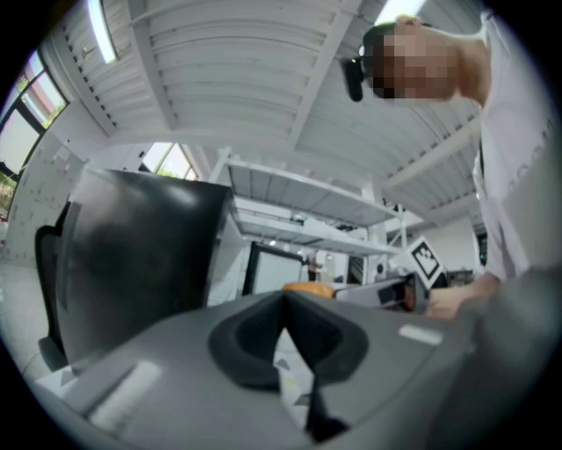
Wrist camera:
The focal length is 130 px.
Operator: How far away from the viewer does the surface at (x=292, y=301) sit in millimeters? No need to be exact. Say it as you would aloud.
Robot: ninety-five millimetres
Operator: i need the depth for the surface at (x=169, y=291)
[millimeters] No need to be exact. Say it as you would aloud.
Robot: one hundred eight millimetres
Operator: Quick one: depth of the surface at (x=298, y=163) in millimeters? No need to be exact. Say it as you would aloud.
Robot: one thousand eight hundred fifty-two millimetres
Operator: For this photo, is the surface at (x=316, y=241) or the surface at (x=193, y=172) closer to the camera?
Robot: the surface at (x=316, y=241)
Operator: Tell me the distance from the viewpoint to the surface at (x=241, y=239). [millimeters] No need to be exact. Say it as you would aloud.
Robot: three hundred eighty millimetres
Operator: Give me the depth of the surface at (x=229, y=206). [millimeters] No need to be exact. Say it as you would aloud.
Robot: one hundred sixty-two millimetres
